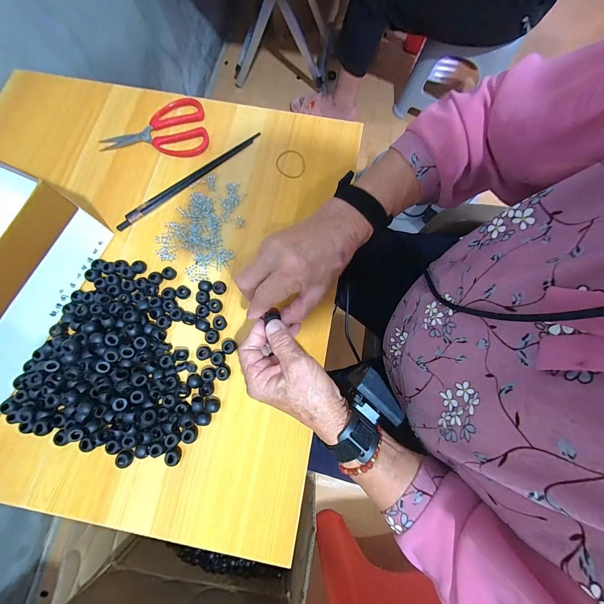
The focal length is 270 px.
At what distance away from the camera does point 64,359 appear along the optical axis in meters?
0.31

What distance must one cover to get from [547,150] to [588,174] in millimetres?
41

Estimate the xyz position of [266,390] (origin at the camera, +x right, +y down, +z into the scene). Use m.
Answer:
(-0.034, 0.085, 0.258)

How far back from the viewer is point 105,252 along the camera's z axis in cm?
37.2

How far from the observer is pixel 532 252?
21.4cm

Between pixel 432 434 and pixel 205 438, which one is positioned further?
pixel 205 438

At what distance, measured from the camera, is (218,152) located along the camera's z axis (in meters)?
0.42

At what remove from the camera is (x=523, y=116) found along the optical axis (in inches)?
8.86

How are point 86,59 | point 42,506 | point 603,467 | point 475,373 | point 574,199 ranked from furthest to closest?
point 86,59, point 42,506, point 475,373, point 574,199, point 603,467

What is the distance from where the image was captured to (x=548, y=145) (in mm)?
213

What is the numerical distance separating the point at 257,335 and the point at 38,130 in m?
0.51

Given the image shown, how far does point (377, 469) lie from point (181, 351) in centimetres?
25.2

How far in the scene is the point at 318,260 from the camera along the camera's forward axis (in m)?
0.25

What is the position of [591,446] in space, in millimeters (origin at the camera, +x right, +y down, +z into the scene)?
(164, 82, 151)

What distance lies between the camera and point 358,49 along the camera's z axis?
4.032ft

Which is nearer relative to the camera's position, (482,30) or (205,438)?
(205,438)

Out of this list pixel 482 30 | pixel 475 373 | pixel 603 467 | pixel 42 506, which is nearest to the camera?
pixel 603 467

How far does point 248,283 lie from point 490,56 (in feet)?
3.65

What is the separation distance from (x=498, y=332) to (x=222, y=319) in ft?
0.96

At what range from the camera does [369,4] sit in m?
0.78

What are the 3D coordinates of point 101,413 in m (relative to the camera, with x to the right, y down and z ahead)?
(-0.232, 0.129, 0.308)

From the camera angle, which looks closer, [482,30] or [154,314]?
[154,314]

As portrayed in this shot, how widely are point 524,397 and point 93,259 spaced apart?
0.49m
